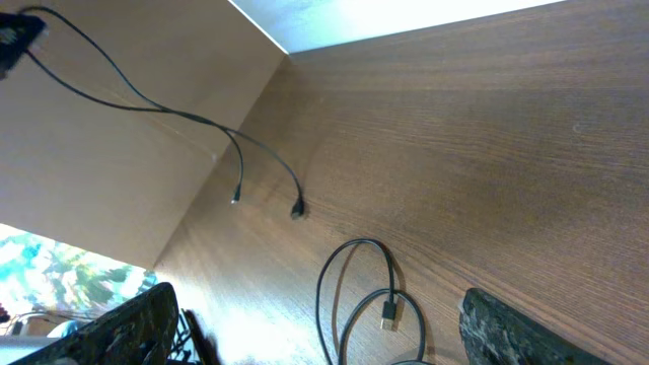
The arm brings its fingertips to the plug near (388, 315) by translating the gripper 0.079m to the right, 0.237m down and 0.219m forward.
